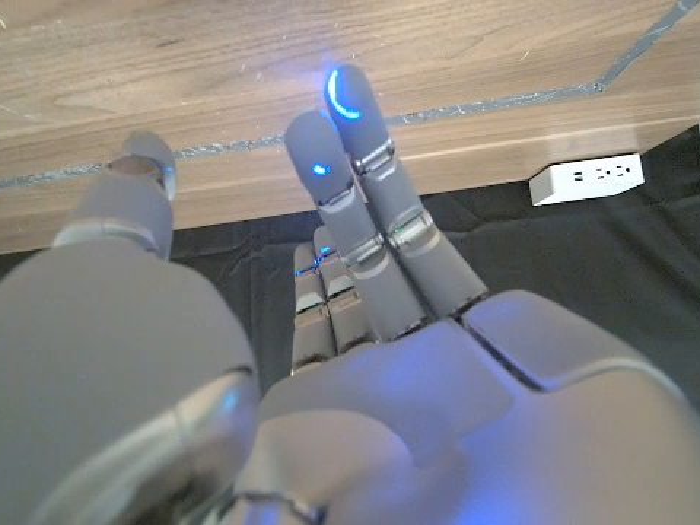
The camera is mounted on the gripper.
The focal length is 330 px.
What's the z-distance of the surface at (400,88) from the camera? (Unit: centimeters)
The z-distance from the camera to the surface at (400,88) is 28.2 cm.

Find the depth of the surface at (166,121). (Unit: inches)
The surface at (166,121) has a depth from the camera of 11.3 in.

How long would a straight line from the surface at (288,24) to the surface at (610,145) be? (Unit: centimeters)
From the surface at (288,24) to the surface at (610,145) it is 47.9 cm.

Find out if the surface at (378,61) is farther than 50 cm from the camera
No

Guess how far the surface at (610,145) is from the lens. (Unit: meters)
The z-distance from the camera to the surface at (610,145) is 0.462 m.

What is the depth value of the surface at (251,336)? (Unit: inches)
Seen from the camera, the surface at (251,336) lies at a depth of 22.5 in.

